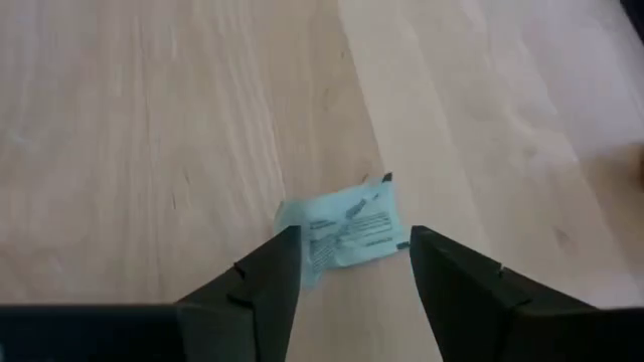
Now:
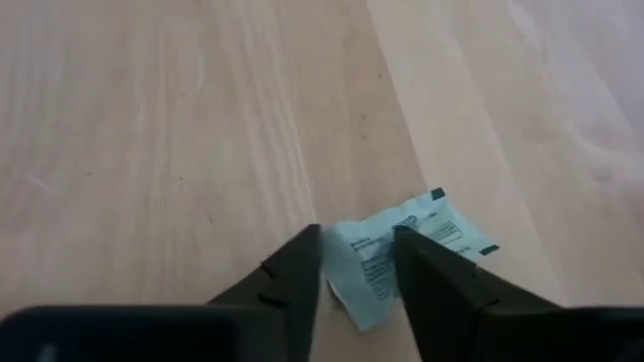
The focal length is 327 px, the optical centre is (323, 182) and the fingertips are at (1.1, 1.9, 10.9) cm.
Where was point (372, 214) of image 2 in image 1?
[334, 189]
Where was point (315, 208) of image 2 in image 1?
[282, 174]
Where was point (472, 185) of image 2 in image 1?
[421, 161]
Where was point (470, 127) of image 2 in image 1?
[421, 111]
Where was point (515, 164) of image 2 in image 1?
[458, 142]
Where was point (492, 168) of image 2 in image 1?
[439, 146]
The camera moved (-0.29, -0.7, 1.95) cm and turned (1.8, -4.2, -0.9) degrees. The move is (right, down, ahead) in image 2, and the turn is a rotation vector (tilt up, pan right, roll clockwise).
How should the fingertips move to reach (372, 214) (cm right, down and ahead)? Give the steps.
In image 1: (334, 189)
Lens distortion: small
Without the rotation = (334, 189) rotated by (-1.8, 4.2, 0.9) degrees = (358, 200)
Disparity in x = 358 - 372 = -14 px
Pixels from centre = 358 - 323 = 35 px
Depth = (focal length * move right - pixels from centre * move ahead) / disparity = (327 * (-0.29) - 35 * 1.95) / (-14) = (-94.83 - 68.25) / (-14) = -163.08 / (-14) = 11.6 cm
Right of the camera = (x - centre x) * depth / focal length = (372 - 323) * 11.6 / 327 = 1.7 cm
Down from the camera = (y - centre y) * depth / focal length = (214 - 182) * 11.6 / 327 = 1.1 cm
From the fingertips = (right, down, depth) - fingertips = (1.7, 1.1, 11.6) - (1.1, 1.9, 10.9) = (0.6, -0.8, 0.7) cm
Between the fingers? maybe
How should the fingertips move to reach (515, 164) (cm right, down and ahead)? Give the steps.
In image 1: (458, 142)
Lens distortion: small
Without the rotation = (458, 142) rotated by (-1.8, 4.2, 0.9) degrees = (487, 154)
Disparity in x = 487 - 515 = -28 px
Pixels from centre = 487 - 323 = 164 px
Depth = (focal length * move right - pixels from centre * move ahead) / disparity = (327 * (-0.29) - 164 * 1.95) / (-28) = (-94.83 - 319.8) / (-28) = -414.63 / (-28) = 14.8 cm
Right of the camera = (x - centre x) * depth / focal length = (515 - 323) * 14.8 / 327 = 8.7 cm
Down from the camera = (y - centre y) * depth / focal length = (164 - 182) * 14.8 / 327 = -0.8 cm
From the fingertips = (right, down, depth) - fingertips = (8.7, -0.8, 14.8) - (1.1, 1.9, 10.9) = (7.6, -2.7, 3.9) cm
Between the fingers? no
